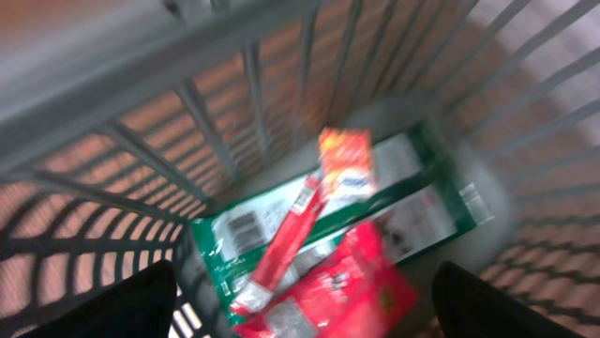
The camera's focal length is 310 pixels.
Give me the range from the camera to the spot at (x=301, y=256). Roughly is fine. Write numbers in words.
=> three hundred twenty-three millimetres
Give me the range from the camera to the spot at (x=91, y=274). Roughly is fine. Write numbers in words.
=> one hundred eighty-seven millimetres
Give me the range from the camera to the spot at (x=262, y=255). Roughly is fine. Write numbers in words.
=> three hundred nineteen millimetres
